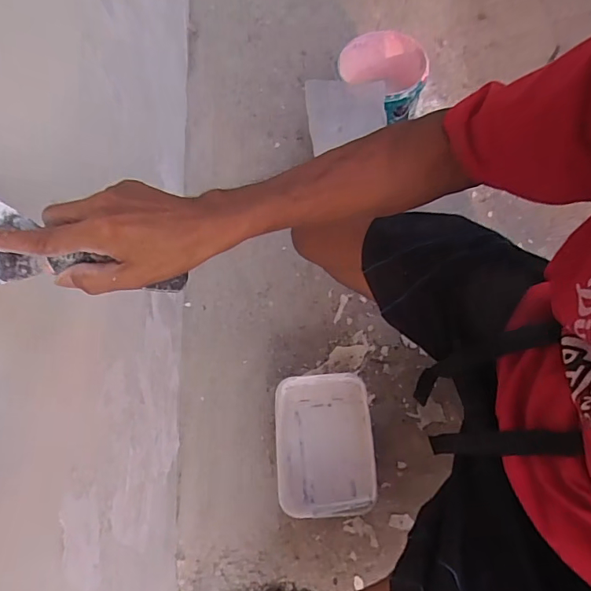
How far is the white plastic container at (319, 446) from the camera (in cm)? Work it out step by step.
Edge pixels: (326, 374), (326, 518)
Actual size ≈ 21.5 cm
Size in pixels = 518 - 374 = 144 px
Focal length ≈ 480 px
Distance = focal length * actual size / size in pixels = 480 * 21.5 / 144 = 71.7 cm
